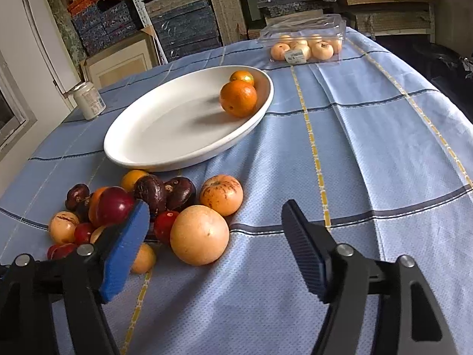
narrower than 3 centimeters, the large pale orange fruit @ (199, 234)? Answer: no
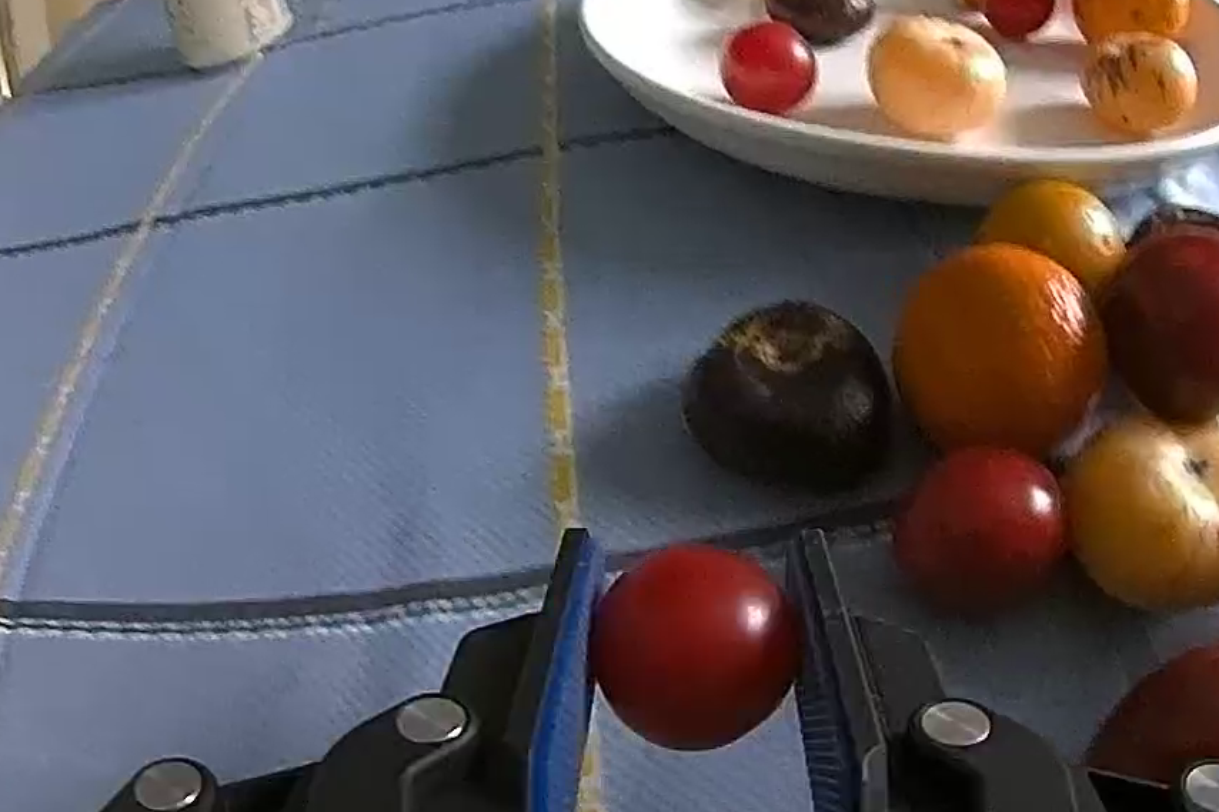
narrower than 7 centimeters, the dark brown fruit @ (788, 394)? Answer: yes
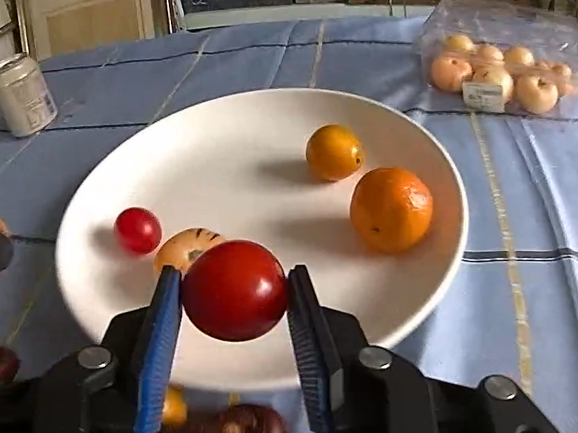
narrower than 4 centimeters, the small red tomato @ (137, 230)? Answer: yes
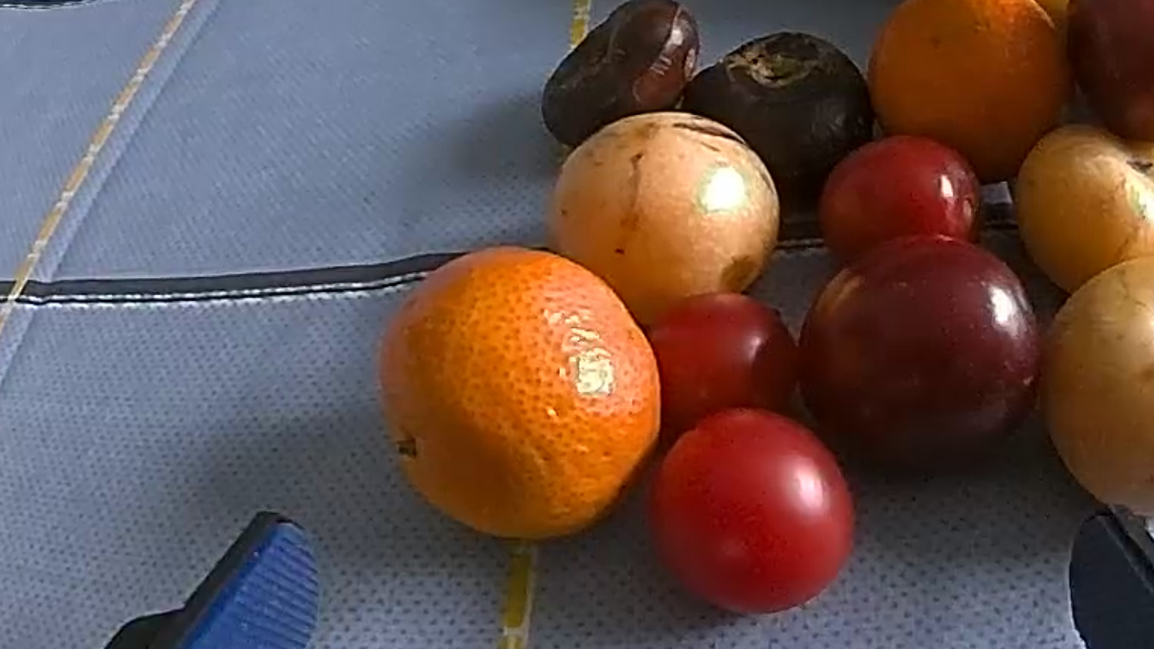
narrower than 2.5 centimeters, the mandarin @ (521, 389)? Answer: no
